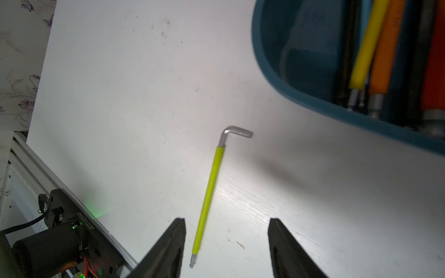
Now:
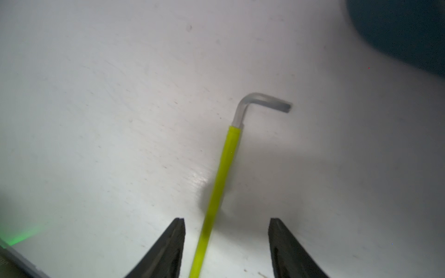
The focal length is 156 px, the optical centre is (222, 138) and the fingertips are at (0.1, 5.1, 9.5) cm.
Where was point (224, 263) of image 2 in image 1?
[216, 233]
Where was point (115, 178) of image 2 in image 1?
[154, 177]
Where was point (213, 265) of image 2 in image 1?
[209, 234]
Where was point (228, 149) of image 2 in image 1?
[216, 159]
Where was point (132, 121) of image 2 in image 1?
[165, 142]
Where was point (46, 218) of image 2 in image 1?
[116, 201]
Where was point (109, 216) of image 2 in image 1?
[150, 200]
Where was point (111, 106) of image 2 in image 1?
[154, 134]
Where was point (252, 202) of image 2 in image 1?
[232, 193]
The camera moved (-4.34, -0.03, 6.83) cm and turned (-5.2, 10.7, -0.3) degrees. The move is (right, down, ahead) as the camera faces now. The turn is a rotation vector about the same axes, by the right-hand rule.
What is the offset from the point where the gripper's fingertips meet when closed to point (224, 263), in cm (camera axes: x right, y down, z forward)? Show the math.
Same point in image 1: (216, 233)
Lens distortion: small
Corrected for the turn = (216, 233) rotated by (5.2, -10.7, 0.3) degrees = (187, 216)
Shift in y = 216 - 263 = -47 px
Pixels from centre = 216 - 138 = 78 px
Depth = (focal length * move down - pixels from centre * move ahead) / shift = (156 * (-0.03) - 78 * 6.83) / (-47) = (-4.68 - 532.74) / (-47) = -537.42 / (-47) = 11.4 cm
Right of the camera: about 0.2 cm
Down from the camera: about 8.5 cm
From the fingertips = (right, down, depth) - fingertips = (0.2, 8.5, 11.4) - (0.1, 5.1, 9.5) = (0.1, 3.4, 1.9) cm
Is that point where the fingertips would close? no
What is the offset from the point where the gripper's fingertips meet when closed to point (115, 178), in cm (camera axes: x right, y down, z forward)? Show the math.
Same point in image 1: (154, 177)
Lens distortion: small, but non-square pixels can throw off triangulation
Depth by eye: about 12.6 cm
Right of the camera: about -8.7 cm
Down from the camera: about 3.0 cm
From the fingertips = (right, down, depth) - fingertips = (-8.7, 3.0, 12.6) - (0.1, 5.1, 9.5) = (-8.8, -2.1, 3.1) cm
Is that point where the fingertips would close? no
